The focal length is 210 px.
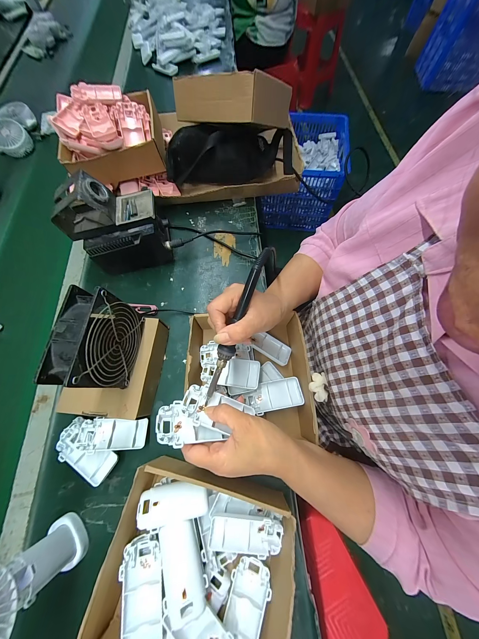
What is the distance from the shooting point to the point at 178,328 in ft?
1.37

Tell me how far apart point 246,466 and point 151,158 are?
0.61m

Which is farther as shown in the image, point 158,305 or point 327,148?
point 327,148

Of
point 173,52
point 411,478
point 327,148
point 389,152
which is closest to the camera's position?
point 411,478

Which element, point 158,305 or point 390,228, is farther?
point 158,305

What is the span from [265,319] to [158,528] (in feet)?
1.01

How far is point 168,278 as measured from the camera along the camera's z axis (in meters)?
0.46

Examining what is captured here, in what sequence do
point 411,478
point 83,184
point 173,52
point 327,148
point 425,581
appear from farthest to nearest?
point 327,148 → point 173,52 → point 83,184 → point 425,581 → point 411,478

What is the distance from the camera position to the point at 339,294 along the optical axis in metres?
0.27

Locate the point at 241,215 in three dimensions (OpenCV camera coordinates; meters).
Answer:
(0.004, -0.253, 0.515)

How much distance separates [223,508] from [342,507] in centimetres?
15.3

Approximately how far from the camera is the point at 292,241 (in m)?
1.44

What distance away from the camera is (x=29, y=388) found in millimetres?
475

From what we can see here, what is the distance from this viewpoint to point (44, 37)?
36.17 inches

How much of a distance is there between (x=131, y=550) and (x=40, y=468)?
0.667 feet

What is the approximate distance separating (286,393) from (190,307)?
24.4 cm

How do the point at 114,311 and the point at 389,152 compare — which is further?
the point at 389,152

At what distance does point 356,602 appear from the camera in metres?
0.48

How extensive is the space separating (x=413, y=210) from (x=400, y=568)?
0.38 m

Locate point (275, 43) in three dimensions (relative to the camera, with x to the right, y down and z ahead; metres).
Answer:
(0.197, -1.508, 1.155)

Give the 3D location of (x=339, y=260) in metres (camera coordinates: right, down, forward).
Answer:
(0.125, -0.074, 0.265)

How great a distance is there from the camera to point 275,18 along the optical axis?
3.364 feet

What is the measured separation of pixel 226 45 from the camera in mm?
789
